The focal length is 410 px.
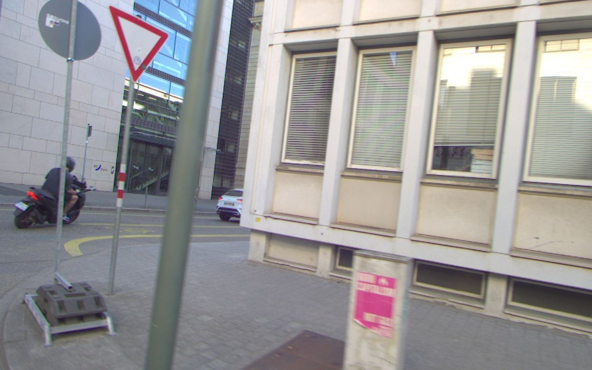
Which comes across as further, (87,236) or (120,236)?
(120,236)

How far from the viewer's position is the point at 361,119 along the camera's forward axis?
6.93 metres

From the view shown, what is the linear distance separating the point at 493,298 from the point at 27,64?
75.2 ft

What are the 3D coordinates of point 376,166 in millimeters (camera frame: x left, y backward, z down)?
(-1309, -6691, -285)

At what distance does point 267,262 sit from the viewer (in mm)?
7366

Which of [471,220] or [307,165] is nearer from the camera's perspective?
[471,220]

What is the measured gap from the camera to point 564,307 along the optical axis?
5.36 m

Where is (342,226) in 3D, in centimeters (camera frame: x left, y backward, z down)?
(-76, -670, 66)

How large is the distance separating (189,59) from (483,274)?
5.09m

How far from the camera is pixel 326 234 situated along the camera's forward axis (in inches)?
265

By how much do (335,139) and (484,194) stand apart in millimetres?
2368

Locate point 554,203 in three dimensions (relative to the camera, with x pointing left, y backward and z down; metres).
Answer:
(-3.41, -5.48, 0.23)

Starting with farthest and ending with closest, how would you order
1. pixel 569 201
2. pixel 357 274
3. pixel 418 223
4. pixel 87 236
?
pixel 87 236 → pixel 357 274 → pixel 418 223 → pixel 569 201

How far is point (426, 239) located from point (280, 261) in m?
2.57

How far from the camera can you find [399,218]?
6373 mm

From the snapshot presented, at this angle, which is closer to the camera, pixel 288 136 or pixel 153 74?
pixel 153 74

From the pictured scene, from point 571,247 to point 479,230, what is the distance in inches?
43.0

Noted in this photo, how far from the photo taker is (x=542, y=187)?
5567 millimetres

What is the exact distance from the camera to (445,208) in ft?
20.1

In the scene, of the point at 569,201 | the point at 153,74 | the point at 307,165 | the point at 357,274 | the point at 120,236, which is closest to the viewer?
the point at 153,74

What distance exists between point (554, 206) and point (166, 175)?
52227mm

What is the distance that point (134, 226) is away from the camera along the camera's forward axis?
11.8 meters

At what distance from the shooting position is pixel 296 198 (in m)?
7.32
